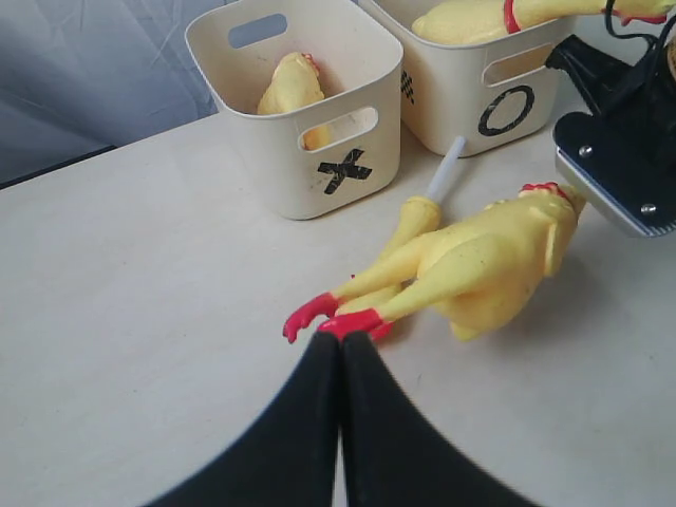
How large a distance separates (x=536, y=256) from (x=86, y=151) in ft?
2.92

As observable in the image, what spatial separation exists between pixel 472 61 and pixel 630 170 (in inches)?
9.49

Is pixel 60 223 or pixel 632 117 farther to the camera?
pixel 60 223

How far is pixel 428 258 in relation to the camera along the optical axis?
1.161ft

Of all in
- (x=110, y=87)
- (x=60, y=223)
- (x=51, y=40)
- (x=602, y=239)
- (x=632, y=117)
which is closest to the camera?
(x=632, y=117)

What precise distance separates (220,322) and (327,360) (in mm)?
400

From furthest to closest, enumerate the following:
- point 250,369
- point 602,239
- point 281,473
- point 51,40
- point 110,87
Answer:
point 110,87, point 51,40, point 602,239, point 250,369, point 281,473

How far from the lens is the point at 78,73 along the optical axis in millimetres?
785

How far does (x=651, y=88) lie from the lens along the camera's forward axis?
0.28 metres

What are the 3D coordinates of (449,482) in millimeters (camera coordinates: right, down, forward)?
(14, 31, 63)

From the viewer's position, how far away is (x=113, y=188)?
631 millimetres

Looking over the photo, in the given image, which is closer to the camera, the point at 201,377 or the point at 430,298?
the point at 430,298

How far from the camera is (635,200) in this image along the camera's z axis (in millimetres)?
273

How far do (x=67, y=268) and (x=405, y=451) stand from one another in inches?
22.12

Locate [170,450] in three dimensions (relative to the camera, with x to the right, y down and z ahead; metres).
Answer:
(-0.128, 0.171, 0.406)

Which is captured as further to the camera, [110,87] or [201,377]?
[110,87]

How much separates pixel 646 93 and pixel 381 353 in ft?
0.88

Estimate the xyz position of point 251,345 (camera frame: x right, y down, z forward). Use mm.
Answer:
(-75, 103, 459)

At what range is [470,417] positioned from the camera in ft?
1.29

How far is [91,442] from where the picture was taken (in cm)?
41.9

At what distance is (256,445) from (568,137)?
28.4cm

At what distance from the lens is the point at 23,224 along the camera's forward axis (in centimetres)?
60.8

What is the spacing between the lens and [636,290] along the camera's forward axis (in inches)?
17.60
